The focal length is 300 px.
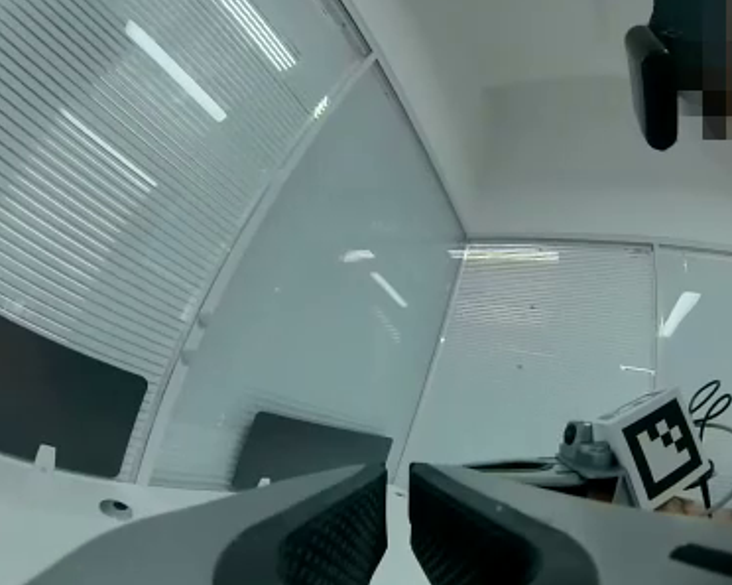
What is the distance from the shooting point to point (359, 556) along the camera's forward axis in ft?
0.26

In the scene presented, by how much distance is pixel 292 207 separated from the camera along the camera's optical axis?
892 mm

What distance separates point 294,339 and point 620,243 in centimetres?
182.3

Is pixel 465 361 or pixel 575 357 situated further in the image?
pixel 465 361

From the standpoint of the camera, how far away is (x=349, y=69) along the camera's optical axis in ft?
3.33

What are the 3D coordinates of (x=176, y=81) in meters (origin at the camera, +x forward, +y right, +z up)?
(0.581, -0.455, 0.504)

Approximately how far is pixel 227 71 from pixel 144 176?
0.36 metres

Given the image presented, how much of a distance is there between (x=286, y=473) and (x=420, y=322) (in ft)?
3.26

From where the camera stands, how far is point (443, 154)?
5.218 feet

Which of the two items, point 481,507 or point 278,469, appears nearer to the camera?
point 481,507

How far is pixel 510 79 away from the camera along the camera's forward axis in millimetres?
2092

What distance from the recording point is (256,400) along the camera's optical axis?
0.81m

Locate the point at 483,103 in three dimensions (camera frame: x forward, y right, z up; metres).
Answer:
(2.141, 0.919, 1.577)

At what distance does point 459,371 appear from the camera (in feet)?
5.14

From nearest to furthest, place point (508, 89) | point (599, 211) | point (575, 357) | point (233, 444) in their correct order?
point (233, 444), point (575, 357), point (599, 211), point (508, 89)

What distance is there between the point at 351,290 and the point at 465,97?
1.71m

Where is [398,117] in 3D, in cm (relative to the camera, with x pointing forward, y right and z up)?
(128.8, 13.7, 81.7)

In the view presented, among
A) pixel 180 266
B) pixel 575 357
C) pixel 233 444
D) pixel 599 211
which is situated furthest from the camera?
pixel 599 211

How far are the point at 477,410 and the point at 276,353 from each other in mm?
1097

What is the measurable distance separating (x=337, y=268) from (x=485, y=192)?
1.57 meters

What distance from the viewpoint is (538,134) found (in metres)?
2.08

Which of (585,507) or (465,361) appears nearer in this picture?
(585,507)

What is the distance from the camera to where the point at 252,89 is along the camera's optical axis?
744 millimetres
